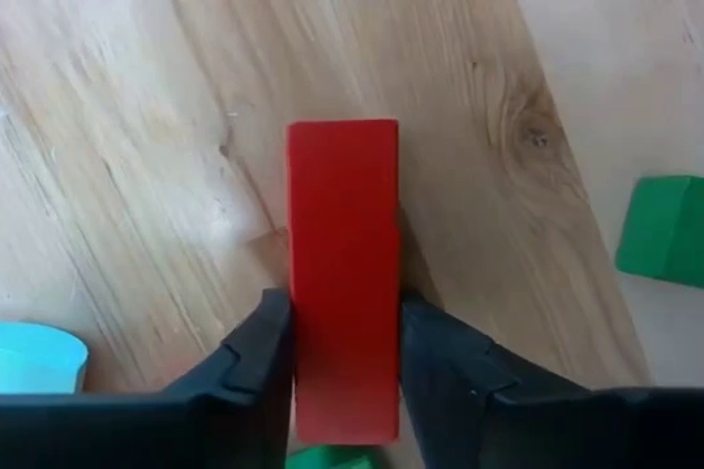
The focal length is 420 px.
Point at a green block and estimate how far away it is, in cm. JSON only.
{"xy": [666, 232], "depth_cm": 9.5}
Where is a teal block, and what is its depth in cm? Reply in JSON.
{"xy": [3, 362], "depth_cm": 9.6}
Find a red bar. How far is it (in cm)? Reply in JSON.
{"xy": [340, 235], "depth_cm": 9.5}
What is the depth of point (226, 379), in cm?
6.2
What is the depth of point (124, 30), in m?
0.10
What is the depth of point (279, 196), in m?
0.11
